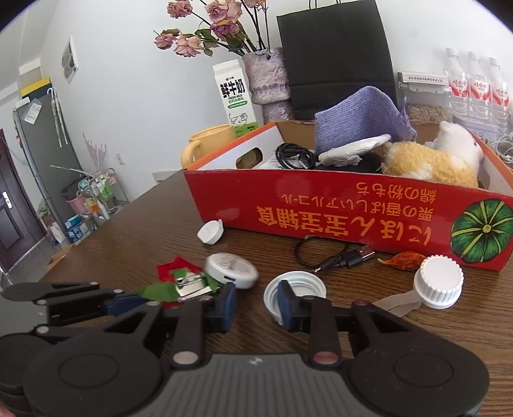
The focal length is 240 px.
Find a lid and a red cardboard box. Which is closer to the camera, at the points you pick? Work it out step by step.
Lid: pixel (212, 230), depth ≈ 25.1 cm
Red cardboard box: pixel (394, 215), depth ≈ 15.4 cm
Compare the depths: 15.4 < 25.1
Closer to the camera: red cardboard box
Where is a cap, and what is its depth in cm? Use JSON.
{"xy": [439, 278], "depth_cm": 12.7}
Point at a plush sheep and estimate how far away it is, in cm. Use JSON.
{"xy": [455, 159], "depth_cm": 15.4}
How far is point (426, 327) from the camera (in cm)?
11.8
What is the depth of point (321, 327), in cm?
7.2
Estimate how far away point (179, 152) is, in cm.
104.6
